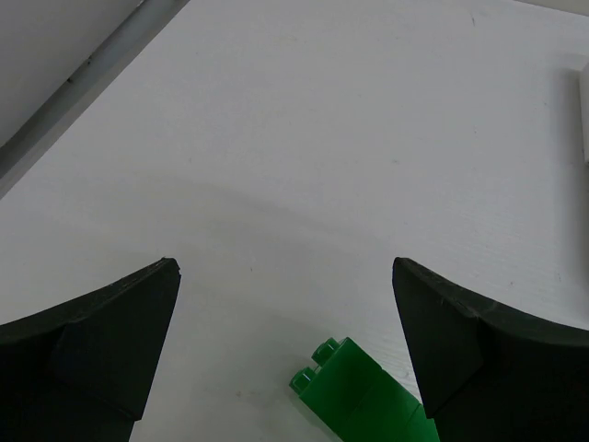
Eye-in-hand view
Of the two, the point at (434,129) and the point at (478,426), which is closest to the camera?
=> the point at (478,426)
Of the two, the point at (315,149) and the point at (51,322), which is closest to the camera?
=> the point at (51,322)
Say the depth of the point at (245,114).
=> 290 mm
